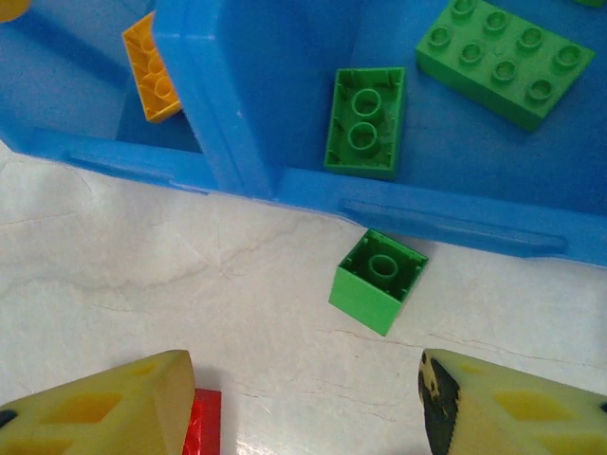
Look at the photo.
**Question:** Of the two, the blue tray at [455, 223] and the spot at [514, 288], which is closest to the camera? Answer in JSON.
**Answer:** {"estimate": "blue tray at [455, 223]"}

**Question:** I want to know how far the red brick at [201, 422] is from the camera. (in cm) A rough figure will do. Answer in JSON.
**Answer:** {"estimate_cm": 19}

**Question:** Is the distance from the camera to the spot at [505, 317] smaller than the distance from the camera to the bare table at [123, 284]? Answer in JSON.
**Answer:** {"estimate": true}

**Question:** In the actual world, the red brick at [201, 422] is how far from the small green brick at [377, 280] in cm? A rough figure will do. Answer in JSON.
**Answer:** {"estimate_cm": 12}

**Question:** Next, the distance between the blue tray at [455, 223] and the bare table at [123, 284]. (in cm) A rough figure will do. Answer in JSON.
**Answer:** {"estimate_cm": 21}

